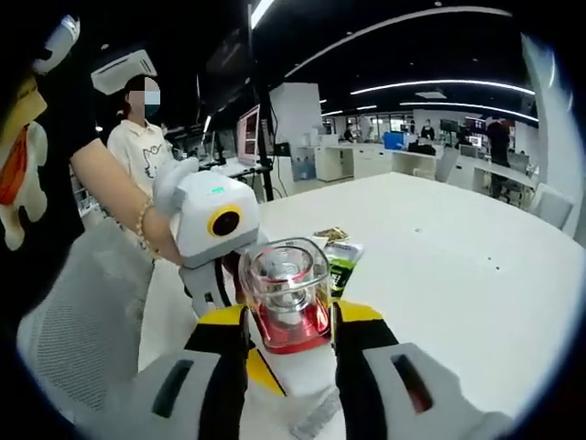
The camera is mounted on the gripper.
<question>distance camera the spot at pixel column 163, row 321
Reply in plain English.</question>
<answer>Maybe 236 mm.</answer>
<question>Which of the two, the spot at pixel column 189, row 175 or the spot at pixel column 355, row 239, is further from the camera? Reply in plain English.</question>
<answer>The spot at pixel column 355, row 239 is further.</answer>
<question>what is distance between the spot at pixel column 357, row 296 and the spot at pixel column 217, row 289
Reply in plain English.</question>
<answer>My estimate is 203 mm.</answer>
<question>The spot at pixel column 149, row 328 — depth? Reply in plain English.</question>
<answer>Its depth is about 216 mm.</answer>
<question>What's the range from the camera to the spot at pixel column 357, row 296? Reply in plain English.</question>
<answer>258 mm or so.</answer>
